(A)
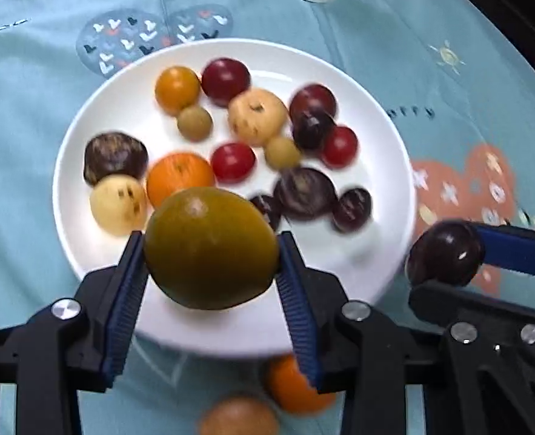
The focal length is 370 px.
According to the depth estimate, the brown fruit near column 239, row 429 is 0.184 m from the camera.
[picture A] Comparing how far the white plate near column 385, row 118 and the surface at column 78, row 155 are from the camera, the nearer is the surface at column 78, row 155.
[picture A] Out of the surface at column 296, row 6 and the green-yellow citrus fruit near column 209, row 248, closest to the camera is the green-yellow citrus fruit near column 209, row 248.
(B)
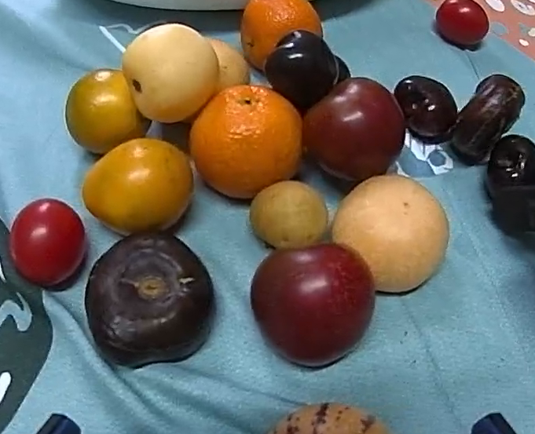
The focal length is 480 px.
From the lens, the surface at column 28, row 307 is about 0.166 m away.
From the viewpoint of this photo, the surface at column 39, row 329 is 0.162 m away.
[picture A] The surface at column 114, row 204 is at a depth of 0.214 m.
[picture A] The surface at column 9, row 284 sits 0.214 m from the camera.
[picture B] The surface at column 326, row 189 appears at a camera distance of 0.202 m.
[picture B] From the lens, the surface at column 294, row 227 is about 0.172 m away.
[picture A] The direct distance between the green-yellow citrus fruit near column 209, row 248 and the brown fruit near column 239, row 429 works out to 0.137 m.
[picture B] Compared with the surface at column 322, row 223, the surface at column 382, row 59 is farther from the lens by 0.078 m.
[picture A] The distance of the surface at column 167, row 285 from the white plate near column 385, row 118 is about 0.229 m.
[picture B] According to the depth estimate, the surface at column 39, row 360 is 0.155 m from the camera.
